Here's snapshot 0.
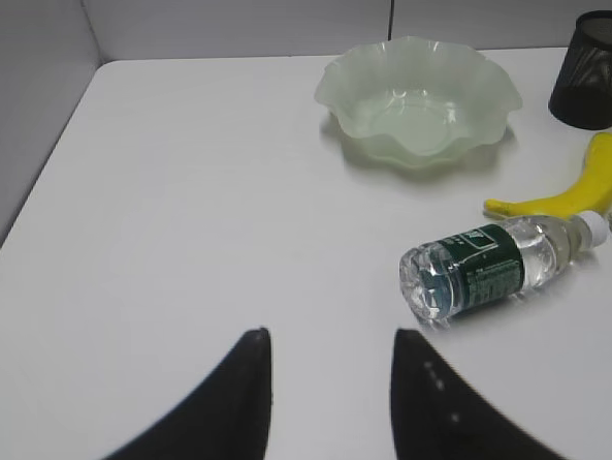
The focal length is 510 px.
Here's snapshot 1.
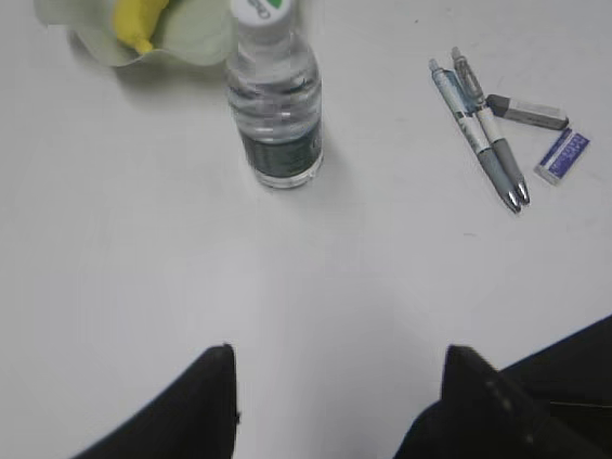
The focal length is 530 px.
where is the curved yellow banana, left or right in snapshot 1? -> left
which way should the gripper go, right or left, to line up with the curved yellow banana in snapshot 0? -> right
